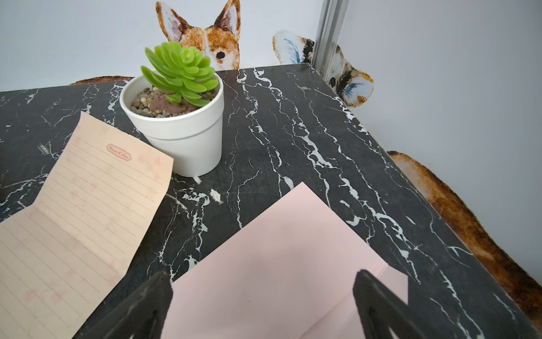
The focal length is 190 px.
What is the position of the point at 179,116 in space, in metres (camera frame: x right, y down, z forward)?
(-0.068, -0.042, 0.154)

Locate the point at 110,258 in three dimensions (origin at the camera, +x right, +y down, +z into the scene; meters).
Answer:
(-0.134, 0.071, 0.166)

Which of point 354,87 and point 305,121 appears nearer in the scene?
point 305,121

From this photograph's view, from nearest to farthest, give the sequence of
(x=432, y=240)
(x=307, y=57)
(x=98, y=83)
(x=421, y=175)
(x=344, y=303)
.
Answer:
(x=344, y=303) → (x=432, y=240) → (x=421, y=175) → (x=98, y=83) → (x=307, y=57)

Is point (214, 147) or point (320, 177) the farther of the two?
point (320, 177)

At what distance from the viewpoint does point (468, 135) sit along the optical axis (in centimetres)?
22.4

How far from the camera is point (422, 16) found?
251 mm

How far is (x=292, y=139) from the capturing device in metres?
0.27

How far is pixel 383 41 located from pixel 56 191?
47.5cm

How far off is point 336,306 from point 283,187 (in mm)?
114

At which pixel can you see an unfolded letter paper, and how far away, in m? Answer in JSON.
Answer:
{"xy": [73, 219], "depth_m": 0.181}

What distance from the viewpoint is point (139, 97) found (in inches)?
7.32

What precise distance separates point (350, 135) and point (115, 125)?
0.34 meters

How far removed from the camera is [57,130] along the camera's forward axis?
10.28 inches

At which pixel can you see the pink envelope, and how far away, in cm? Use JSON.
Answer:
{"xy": [278, 249], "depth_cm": 17.9}

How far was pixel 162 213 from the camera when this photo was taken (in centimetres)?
19.5

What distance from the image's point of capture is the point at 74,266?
16.3 centimetres

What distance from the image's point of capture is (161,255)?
17.2cm

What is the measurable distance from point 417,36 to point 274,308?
36.0cm
